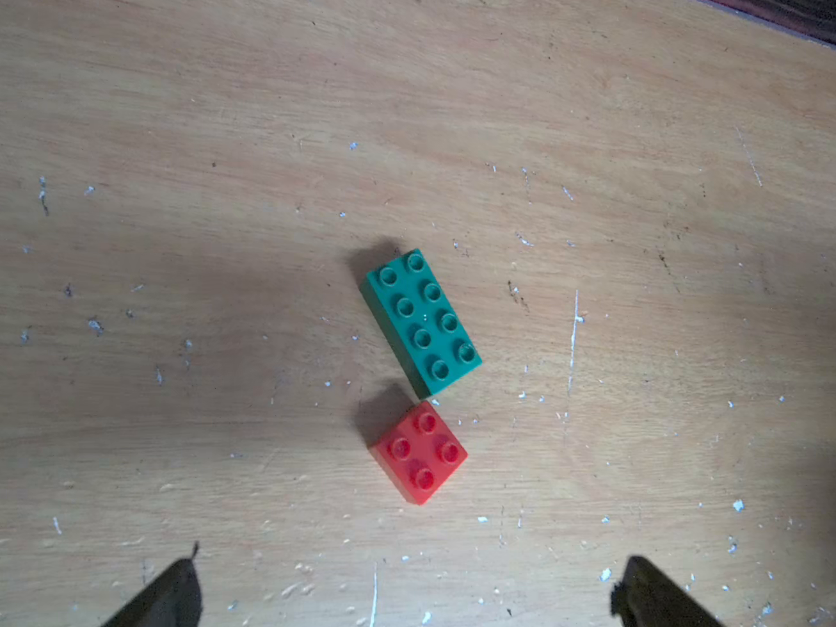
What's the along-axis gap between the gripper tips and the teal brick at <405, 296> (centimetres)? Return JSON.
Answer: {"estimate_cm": 13.6}
